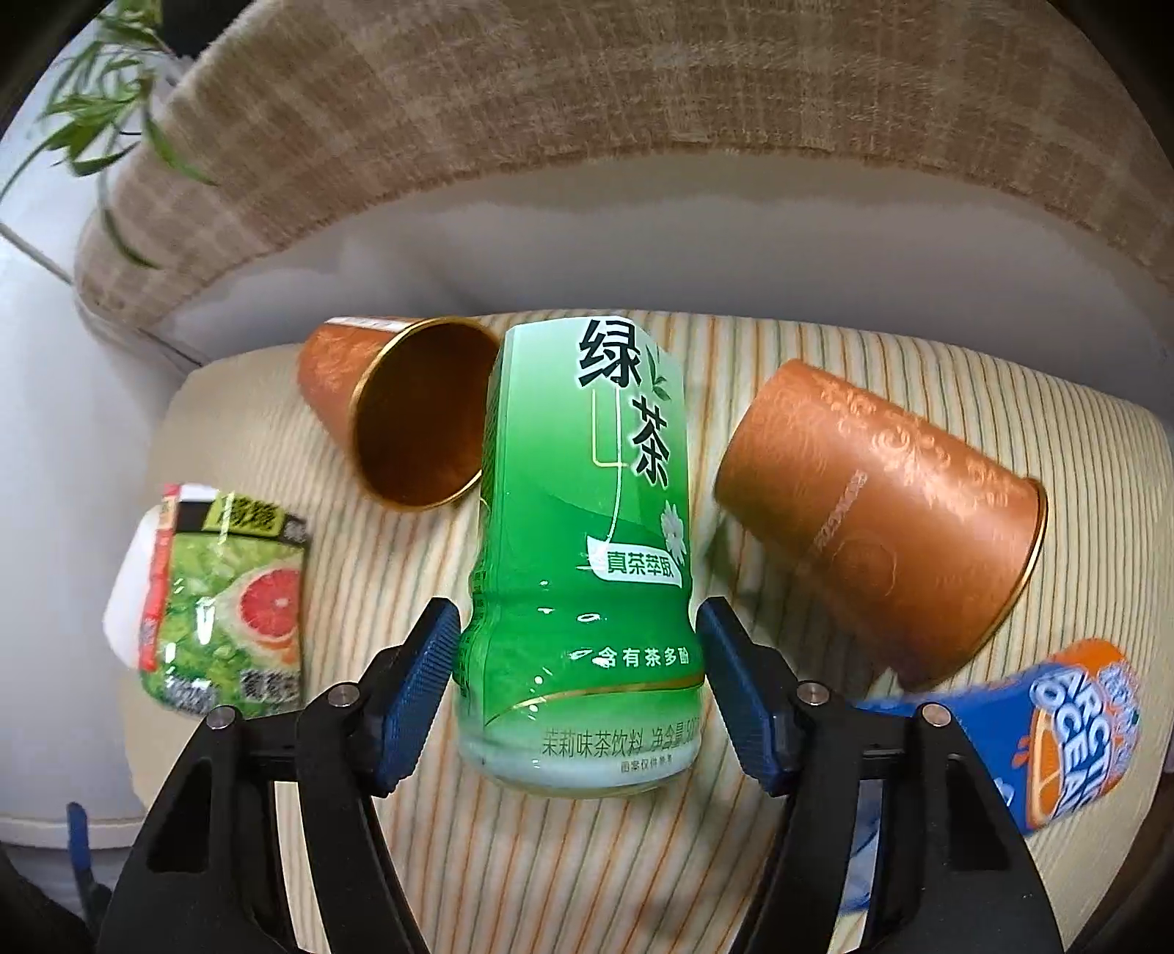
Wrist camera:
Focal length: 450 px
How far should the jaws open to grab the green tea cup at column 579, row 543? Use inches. 2.0 inches
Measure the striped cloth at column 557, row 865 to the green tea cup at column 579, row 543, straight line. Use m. 0.136 metres
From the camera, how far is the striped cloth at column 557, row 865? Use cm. 12.7 centimetres
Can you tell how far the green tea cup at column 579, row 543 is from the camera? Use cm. 9.5 centimetres
